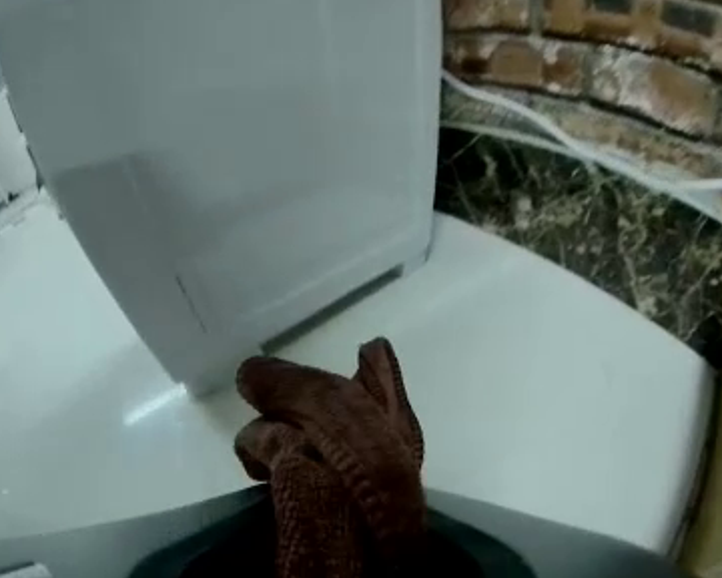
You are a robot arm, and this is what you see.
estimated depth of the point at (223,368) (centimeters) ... 21.6
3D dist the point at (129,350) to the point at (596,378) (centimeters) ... 43.2
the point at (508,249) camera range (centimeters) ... 35.6
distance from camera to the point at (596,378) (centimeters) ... 20.9
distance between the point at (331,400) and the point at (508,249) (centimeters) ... 35.0
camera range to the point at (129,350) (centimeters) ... 25.2
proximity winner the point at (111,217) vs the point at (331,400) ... point at (331,400)
